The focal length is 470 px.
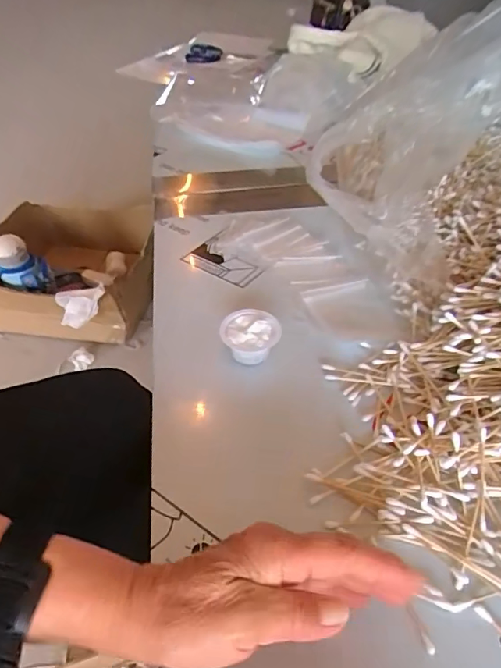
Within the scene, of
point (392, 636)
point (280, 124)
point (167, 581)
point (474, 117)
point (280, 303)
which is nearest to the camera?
point (167, 581)

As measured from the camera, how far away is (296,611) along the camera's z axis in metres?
0.221

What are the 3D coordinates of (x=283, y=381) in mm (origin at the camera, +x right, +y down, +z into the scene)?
(30, 42, 422)

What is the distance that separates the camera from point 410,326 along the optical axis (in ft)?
1.480

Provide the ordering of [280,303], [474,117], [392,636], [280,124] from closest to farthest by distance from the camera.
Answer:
[392,636] → [280,303] → [474,117] → [280,124]

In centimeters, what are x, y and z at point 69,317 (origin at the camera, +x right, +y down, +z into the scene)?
(-38.5, -3.6, 100.4)

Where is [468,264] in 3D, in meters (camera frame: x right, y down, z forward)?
(0.219, -0.070, 0.475)

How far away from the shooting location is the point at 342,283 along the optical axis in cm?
50.2

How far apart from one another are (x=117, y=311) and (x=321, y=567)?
34.17 inches

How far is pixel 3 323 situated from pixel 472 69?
1059mm

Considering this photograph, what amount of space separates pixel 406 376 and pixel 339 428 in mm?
77

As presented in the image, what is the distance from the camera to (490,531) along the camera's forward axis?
0.311 metres

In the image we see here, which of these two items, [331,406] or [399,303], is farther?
[399,303]

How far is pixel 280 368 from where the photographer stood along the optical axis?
0.431m

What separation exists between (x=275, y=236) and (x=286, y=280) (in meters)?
0.078

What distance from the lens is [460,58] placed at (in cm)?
52.7

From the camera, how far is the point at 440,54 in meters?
0.573

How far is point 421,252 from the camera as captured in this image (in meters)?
0.473

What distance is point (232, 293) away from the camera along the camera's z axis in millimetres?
513

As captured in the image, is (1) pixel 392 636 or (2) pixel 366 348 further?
(2) pixel 366 348

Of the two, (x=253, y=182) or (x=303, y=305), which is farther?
(x=253, y=182)

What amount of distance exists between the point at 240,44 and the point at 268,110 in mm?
611

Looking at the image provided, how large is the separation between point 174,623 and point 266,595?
4.3 cm
